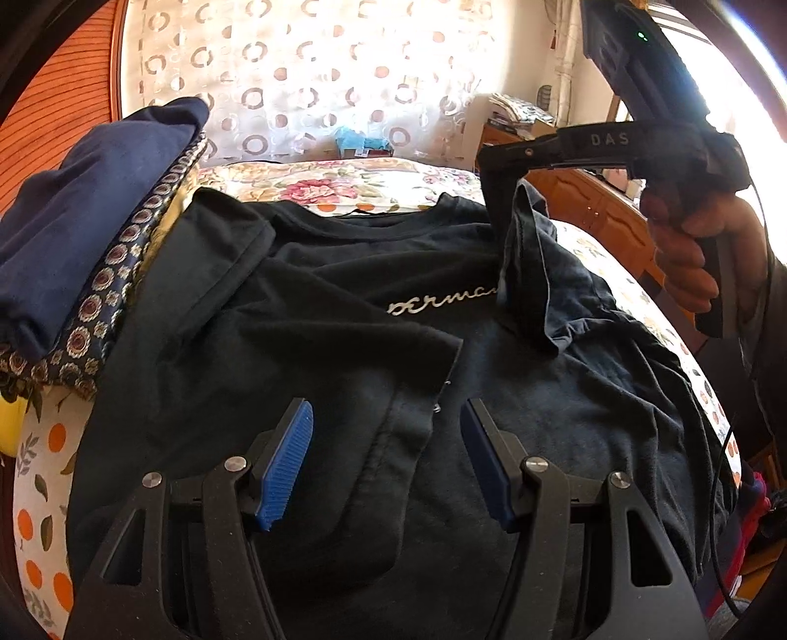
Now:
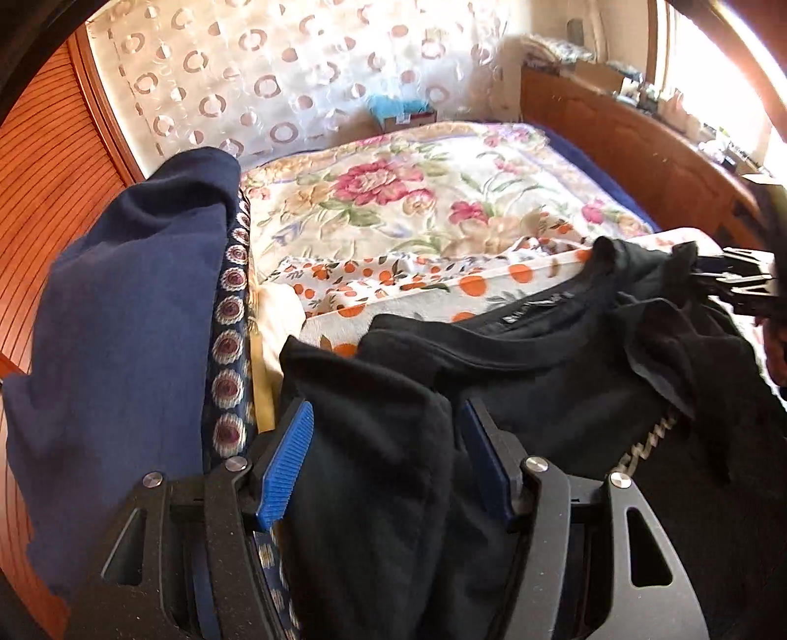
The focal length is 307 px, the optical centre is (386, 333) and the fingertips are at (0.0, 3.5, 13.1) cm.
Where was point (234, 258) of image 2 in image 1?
[183, 162]
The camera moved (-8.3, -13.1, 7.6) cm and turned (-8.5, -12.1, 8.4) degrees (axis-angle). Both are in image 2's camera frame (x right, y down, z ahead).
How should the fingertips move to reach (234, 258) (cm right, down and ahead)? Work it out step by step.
In image 1: (183, 162)
Lens distortion: too large to triangulate
Depth: about 14.3 cm
Right of the camera: about -7.9 cm
Down from the camera: about -3.9 cm
From the fingertips = (right, down, depth) - fingertips = (-7.9, -3.9, 14.3) - (0.0, 3.5, 13.1) = (-7.9, -7.4, 1.2) cm
Between the fingers? no
